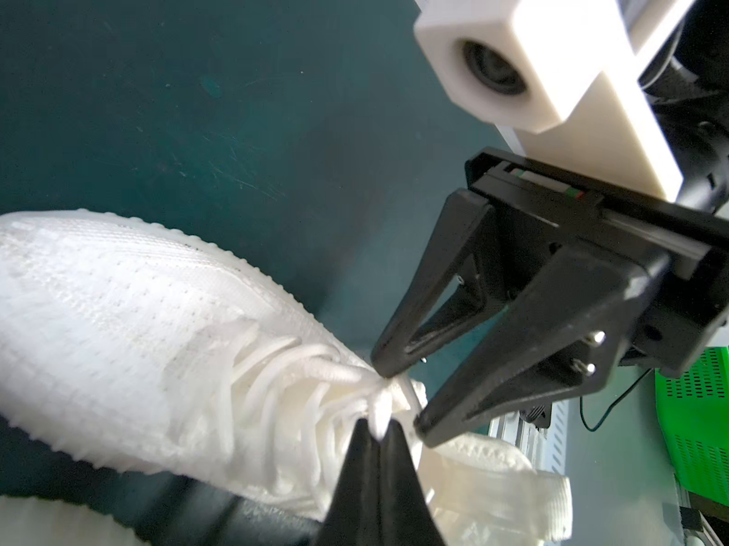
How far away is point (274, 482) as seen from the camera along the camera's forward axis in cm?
11.0

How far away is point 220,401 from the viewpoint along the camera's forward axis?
0.375 feet

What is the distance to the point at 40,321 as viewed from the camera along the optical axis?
101 mm

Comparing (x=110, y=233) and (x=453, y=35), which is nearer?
(x=453, y=35)

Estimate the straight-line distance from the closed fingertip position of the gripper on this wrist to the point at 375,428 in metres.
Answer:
0.011

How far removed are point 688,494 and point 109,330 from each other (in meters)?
0.862

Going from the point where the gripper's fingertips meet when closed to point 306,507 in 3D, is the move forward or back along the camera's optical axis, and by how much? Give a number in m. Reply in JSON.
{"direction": "forward", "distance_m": 0.019}

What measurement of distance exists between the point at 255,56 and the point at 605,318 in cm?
26.5

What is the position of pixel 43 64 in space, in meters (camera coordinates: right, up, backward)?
(-0.154, 0.094, -0.151)

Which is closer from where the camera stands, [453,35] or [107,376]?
[453,35]

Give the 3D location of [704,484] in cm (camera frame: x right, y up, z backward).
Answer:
(57.2, -33.3, -49.3)

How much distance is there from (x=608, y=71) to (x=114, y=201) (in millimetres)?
197

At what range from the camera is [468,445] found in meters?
0.136

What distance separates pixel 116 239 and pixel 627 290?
17.2cm

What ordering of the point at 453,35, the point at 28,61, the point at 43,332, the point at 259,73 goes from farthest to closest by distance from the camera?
the point at 259,73, the point at 28,61, the point at 43,332, the point at 453,35

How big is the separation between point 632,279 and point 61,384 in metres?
0.173

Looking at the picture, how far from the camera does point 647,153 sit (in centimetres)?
8.1

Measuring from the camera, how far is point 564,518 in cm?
11.8

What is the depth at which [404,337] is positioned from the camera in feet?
0.406

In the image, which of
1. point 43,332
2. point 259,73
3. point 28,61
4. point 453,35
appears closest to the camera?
point 453,35

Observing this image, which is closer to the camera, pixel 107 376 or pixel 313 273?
pixel 107 376

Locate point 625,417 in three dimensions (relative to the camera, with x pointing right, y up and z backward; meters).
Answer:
(0.415, -0.215, -0.469)

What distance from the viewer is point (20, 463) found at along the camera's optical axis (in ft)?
0.387

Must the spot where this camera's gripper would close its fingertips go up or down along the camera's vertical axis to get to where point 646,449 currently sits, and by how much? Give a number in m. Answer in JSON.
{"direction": "down", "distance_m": 0.226}

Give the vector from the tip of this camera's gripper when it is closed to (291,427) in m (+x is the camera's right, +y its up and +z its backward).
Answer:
(-0.031, -0.005, -0.018)

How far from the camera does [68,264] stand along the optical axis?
108mm

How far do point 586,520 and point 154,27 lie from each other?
0.554 metres
